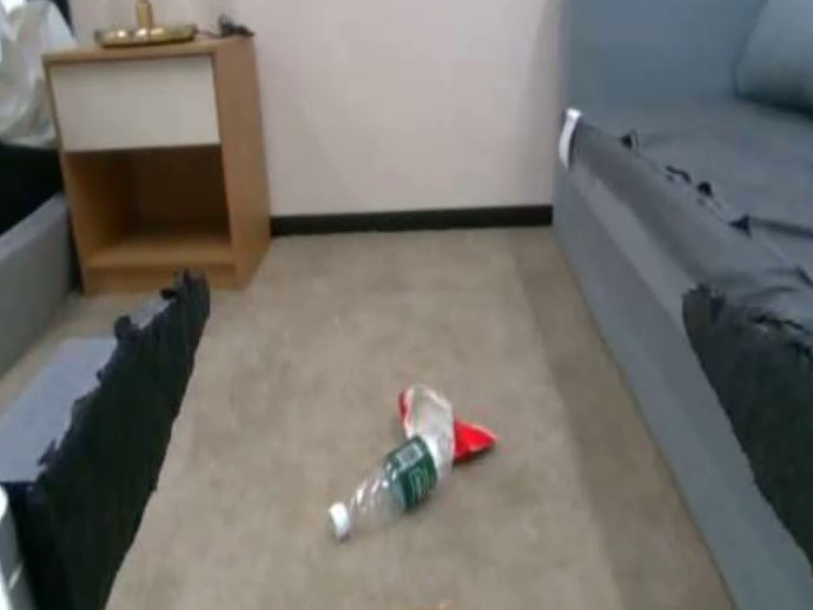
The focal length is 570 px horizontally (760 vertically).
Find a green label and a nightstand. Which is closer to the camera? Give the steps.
Green label: at (410, 468), depth ~ 77.4 cm
Nightstand: at (159, 128), depth ~ 128.9 cm
Compare the depths: 77.4 < 128.9
Closer: green label
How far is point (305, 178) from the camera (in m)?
1.652
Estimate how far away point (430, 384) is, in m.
1.045
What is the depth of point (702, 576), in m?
0.687
